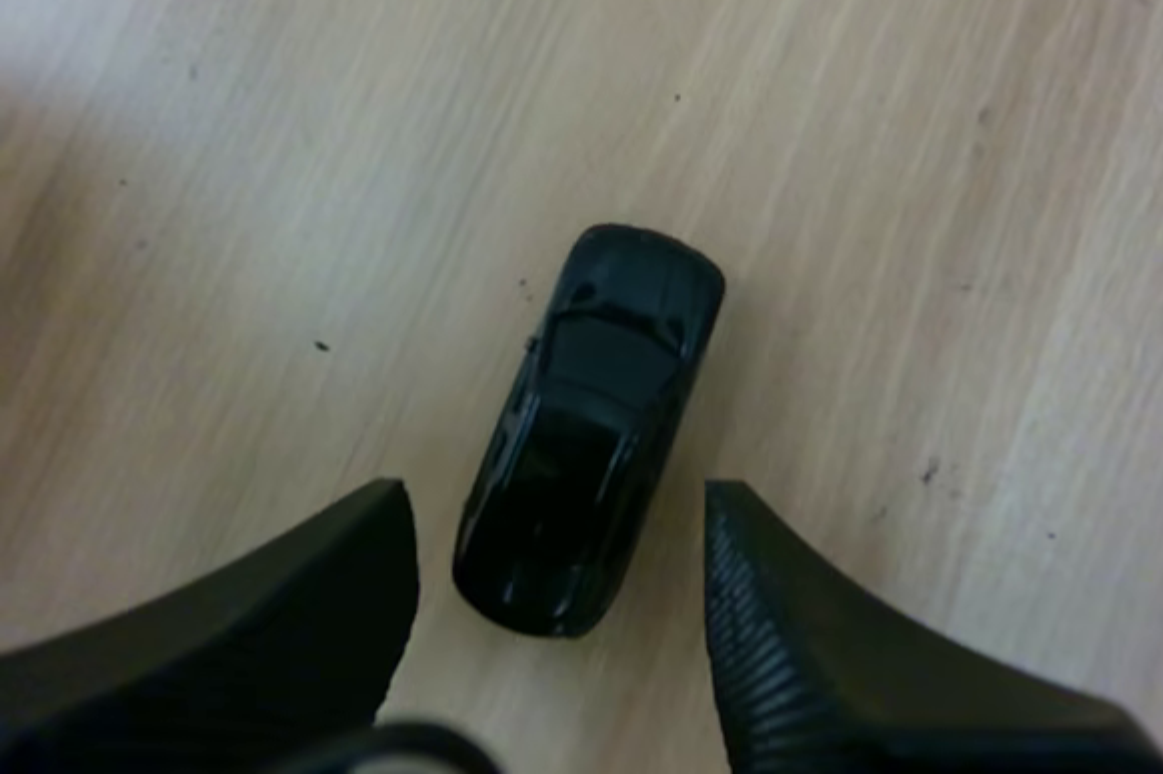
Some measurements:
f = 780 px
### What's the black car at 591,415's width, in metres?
0.027

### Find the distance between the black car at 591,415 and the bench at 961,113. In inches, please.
3.4

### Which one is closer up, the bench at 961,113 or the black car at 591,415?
black car

